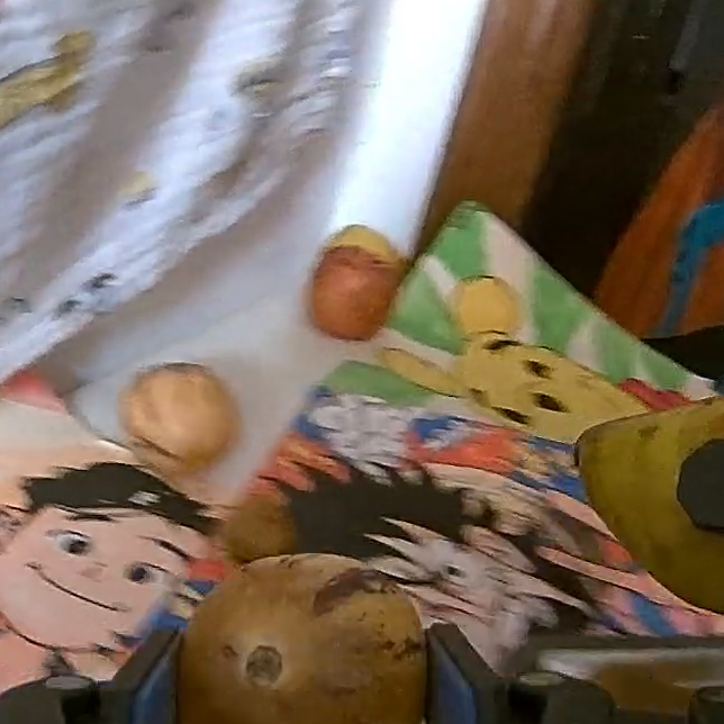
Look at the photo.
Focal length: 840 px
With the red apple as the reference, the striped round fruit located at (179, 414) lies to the left in the picture.
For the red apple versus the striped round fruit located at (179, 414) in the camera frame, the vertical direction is up.
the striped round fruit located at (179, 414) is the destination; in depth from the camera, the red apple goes closer
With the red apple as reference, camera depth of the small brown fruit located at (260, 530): closer.
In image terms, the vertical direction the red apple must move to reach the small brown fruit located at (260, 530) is down.
